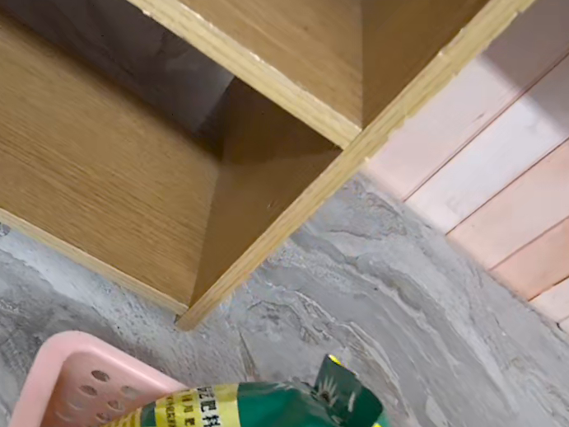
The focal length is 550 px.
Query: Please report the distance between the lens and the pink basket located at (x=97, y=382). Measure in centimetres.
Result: 22.8 centimetres
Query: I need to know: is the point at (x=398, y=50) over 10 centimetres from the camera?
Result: Yes
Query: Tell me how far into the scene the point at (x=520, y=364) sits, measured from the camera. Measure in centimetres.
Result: 57.2 centimetres
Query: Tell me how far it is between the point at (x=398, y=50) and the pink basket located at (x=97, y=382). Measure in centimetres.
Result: 18.4 centimetres
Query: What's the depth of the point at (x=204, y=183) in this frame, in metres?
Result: 0.409 metres
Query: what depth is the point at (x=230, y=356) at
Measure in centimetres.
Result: 36.0 centimetres
